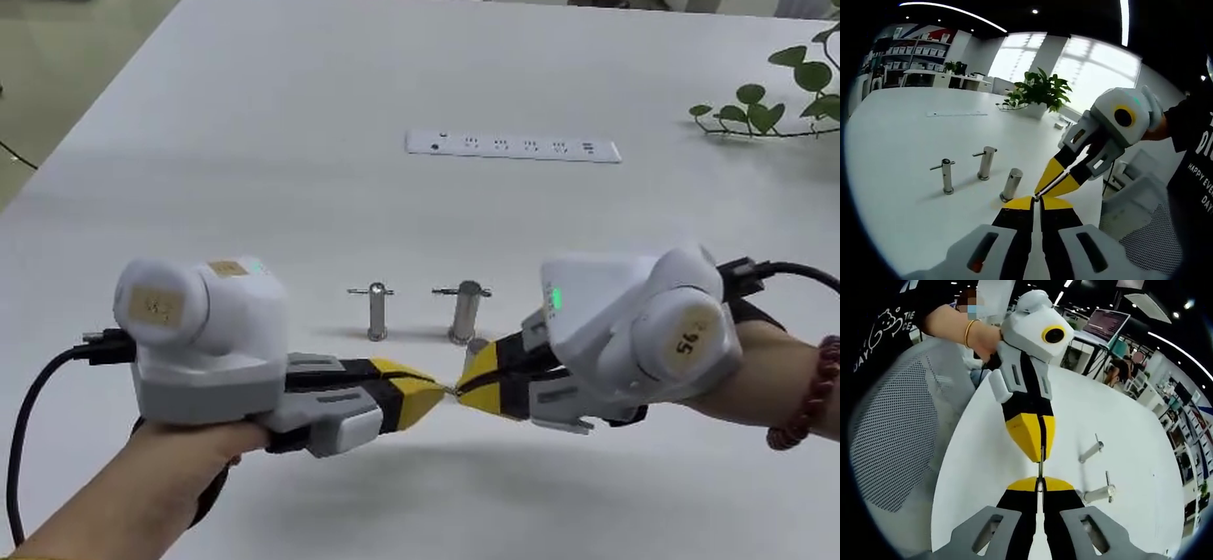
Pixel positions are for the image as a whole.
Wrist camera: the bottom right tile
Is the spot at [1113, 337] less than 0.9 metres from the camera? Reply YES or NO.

YES

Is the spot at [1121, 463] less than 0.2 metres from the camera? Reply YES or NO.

NO

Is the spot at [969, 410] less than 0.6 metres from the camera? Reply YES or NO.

YES

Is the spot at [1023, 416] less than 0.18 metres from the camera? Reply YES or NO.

YES

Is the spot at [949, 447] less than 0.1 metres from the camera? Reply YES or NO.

NO

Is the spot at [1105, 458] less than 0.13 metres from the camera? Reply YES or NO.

NO

